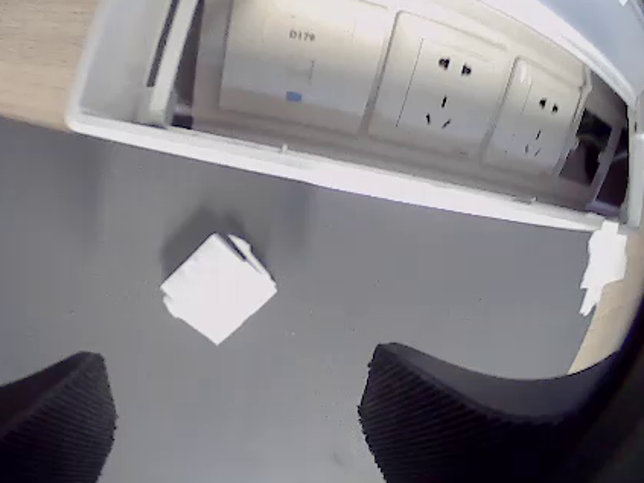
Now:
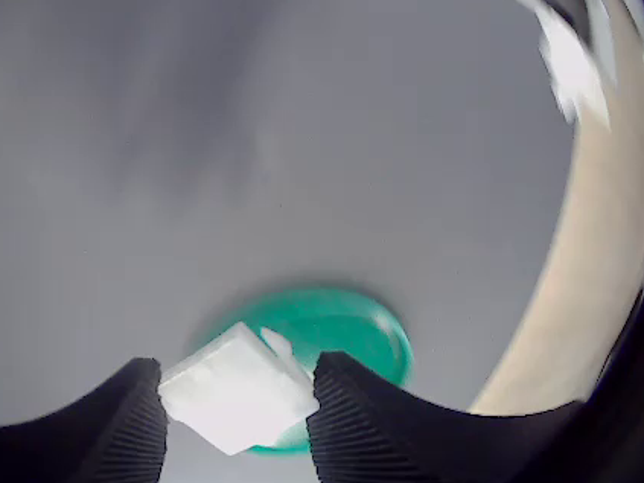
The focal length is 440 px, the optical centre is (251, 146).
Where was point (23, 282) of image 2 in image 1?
out of view
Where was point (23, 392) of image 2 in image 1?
out of view
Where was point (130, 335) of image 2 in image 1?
out of view
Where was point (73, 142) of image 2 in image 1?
[181, 469]
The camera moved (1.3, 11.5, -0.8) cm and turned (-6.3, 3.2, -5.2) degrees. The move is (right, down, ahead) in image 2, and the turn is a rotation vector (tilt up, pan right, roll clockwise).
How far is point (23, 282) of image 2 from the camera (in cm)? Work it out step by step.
In image 1: out of view, so can't triangulate
Depth by eye ≈ 13.0 cm
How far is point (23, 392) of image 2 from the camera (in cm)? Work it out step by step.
In image 1: out of view, so can't triangulate
Depth by eye ≈ 12.8 cm
